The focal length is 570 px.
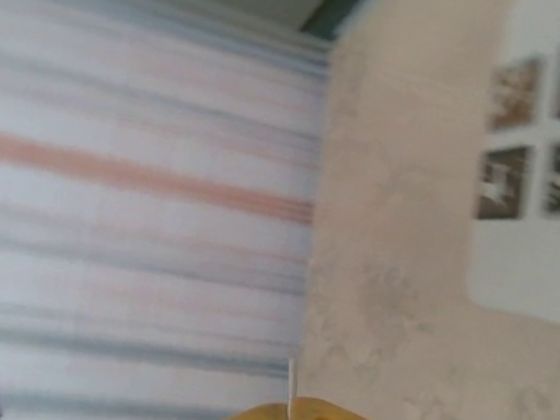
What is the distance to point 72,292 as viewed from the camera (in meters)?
0.71

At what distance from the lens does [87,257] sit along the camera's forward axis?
28.57 inches

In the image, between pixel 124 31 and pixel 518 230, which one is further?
pixel 124 31

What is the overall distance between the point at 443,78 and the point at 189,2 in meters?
0.44

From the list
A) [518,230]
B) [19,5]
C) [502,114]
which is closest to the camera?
[518,230]

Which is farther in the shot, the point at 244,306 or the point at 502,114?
the point at 244,306

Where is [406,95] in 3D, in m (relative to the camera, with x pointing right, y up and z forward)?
(0.133, 0.120, 0.598)

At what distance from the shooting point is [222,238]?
2.602ft

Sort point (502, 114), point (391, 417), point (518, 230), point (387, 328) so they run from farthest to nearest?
point (387, 328) → point (391, 417) → point (502, 114) → point (518, 230)

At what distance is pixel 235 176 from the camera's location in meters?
0.82

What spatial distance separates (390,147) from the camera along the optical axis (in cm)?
60.9

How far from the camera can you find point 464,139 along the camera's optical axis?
486 millimetres

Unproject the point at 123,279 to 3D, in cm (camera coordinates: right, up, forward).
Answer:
(-20.2, -9.0, 73.6)

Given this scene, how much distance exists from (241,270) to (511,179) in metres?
0.54

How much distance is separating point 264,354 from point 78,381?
24.2 centimetres

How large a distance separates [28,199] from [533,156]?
0.62m

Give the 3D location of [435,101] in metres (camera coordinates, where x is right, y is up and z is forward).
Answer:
(0.149, 0.103, 0.543)

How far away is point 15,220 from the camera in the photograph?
2.312 ft

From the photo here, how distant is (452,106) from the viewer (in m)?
0.51

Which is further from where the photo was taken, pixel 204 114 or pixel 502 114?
pixel 204 114

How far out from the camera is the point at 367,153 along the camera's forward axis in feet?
2.15

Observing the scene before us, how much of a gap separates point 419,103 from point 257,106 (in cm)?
33.0

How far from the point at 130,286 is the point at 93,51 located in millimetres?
322
